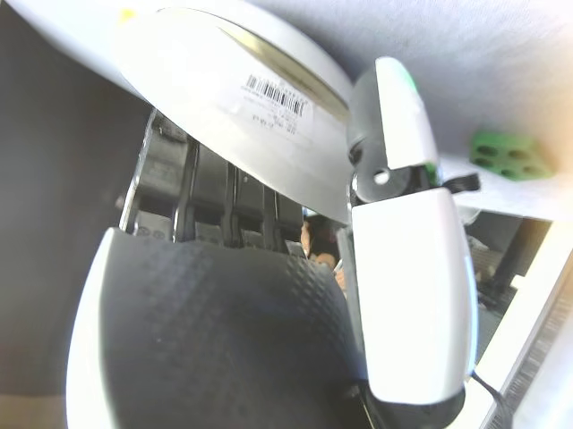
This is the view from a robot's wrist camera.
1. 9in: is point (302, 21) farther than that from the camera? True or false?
False
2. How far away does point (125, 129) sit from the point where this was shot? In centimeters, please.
75.1
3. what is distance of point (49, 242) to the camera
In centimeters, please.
73.3
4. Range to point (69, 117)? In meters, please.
0.666
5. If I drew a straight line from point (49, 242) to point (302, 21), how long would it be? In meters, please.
0.854
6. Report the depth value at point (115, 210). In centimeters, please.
81.3
